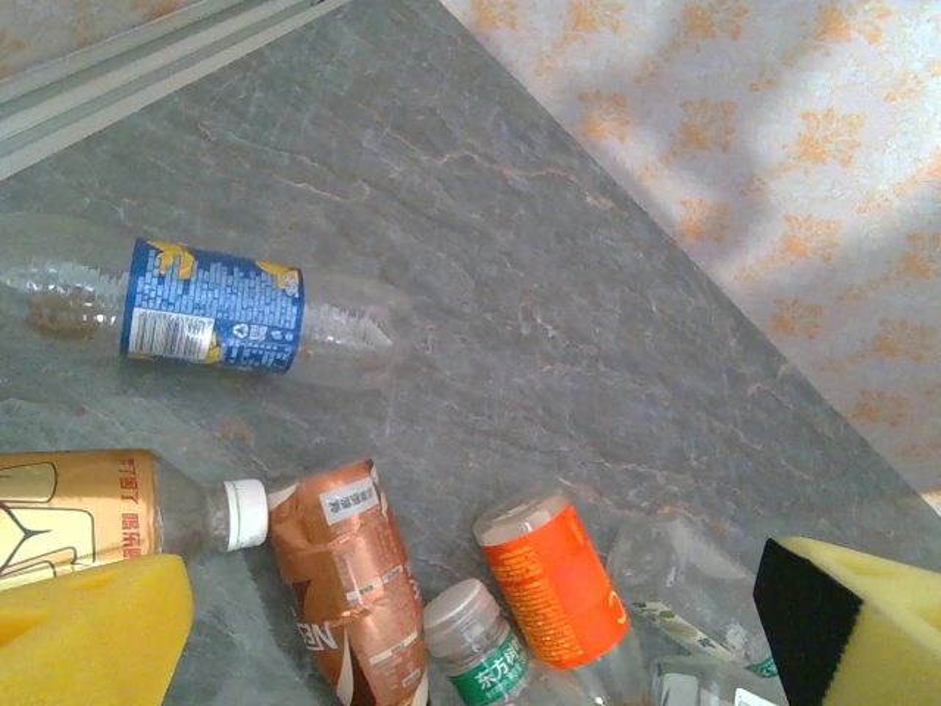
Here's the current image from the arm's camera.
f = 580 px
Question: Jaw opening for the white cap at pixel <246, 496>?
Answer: 1.6cm

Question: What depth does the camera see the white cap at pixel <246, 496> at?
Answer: 25.3cm

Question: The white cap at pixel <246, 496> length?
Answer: 2.9cm

